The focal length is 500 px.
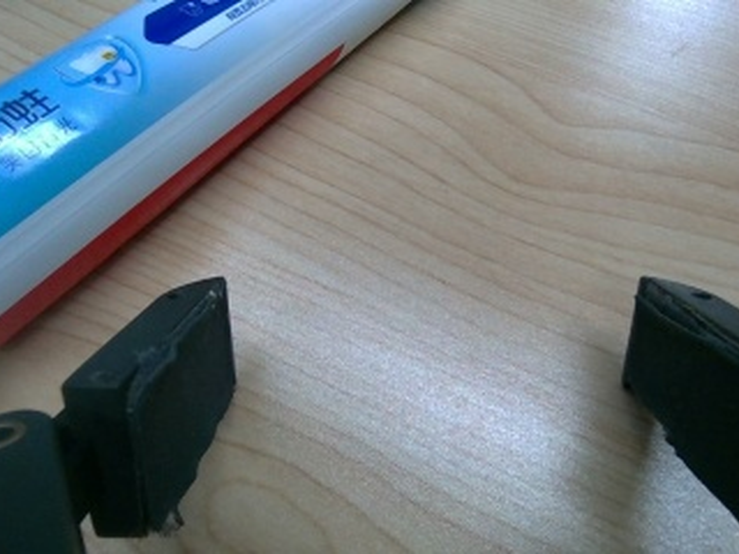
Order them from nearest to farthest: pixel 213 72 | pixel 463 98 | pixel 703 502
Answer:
pixel 703 502
pixel 213 72
pixel 463 98

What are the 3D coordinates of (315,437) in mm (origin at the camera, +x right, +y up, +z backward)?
(-11, -32, -100)

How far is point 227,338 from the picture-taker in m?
0.09

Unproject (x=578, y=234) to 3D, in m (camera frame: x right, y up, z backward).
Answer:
(0.050, 0.010, -0.120)

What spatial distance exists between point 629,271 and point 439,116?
6.4 cm

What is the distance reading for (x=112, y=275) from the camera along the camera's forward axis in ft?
0.39

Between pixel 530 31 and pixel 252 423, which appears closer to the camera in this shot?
pixel 252 423

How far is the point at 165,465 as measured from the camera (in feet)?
0.22

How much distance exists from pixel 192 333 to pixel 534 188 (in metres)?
0.09

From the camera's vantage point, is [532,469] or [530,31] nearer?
[532,469]

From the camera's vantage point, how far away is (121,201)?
0.345 feet

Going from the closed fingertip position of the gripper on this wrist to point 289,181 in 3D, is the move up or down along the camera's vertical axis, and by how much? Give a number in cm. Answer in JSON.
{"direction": "up", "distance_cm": 3.1}

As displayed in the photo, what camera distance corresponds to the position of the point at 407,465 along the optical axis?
0.10m

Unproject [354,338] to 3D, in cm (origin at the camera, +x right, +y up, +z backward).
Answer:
(-0.3, -1.3, -10.9)

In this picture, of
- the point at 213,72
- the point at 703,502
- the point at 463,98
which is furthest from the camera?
the point at 463,98

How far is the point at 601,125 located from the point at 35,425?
0.462 feet

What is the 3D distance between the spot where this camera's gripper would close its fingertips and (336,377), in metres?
0.03

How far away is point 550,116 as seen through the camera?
138 mm

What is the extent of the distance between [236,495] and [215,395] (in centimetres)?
2.5

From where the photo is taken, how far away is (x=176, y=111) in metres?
0.11

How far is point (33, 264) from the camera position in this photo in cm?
9.6

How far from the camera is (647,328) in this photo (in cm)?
8.1

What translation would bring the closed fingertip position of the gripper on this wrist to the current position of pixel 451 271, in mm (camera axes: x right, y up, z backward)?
(7, 8, -4)

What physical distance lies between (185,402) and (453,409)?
0.174 feet

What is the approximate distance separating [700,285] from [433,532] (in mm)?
81

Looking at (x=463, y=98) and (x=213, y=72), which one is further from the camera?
(x=463, y=98)

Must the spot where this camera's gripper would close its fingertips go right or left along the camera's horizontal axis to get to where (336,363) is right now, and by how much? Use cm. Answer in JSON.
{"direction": "left", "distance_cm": 1.9}
